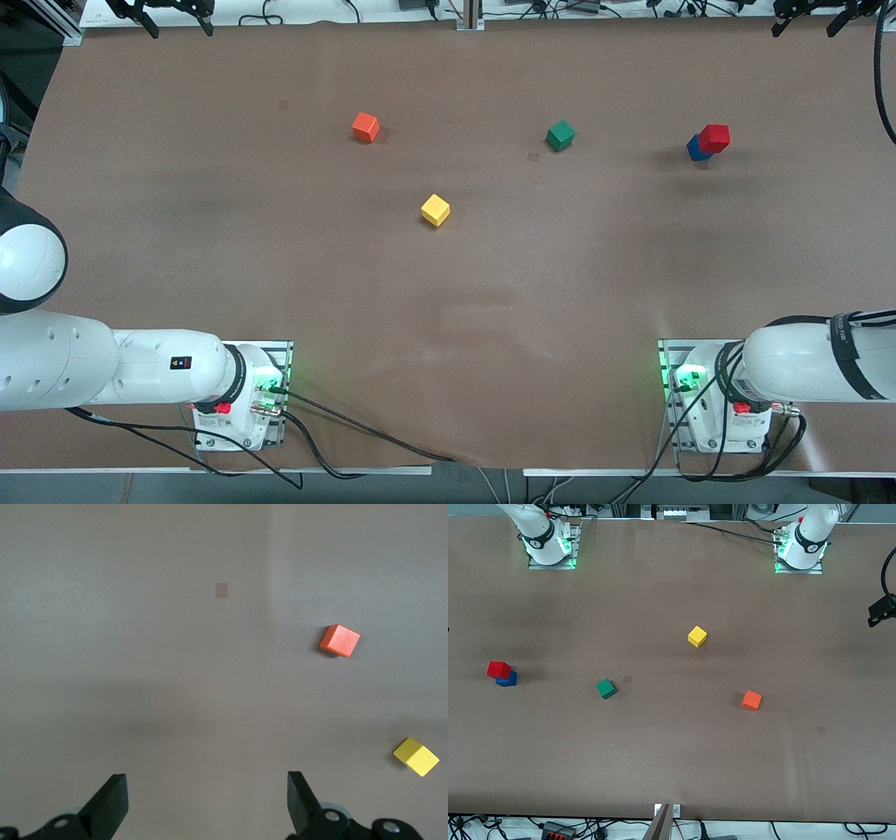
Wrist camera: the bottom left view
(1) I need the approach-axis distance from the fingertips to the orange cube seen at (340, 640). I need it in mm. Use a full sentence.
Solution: For the fingertips to be even with the orange cube seen at (340, 640), the arm must advance 368 mm.
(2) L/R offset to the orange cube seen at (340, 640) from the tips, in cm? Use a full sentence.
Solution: The TCP must translate sideways to align with the orange cube seen at (340, 640), by 23.0 cm to the right.
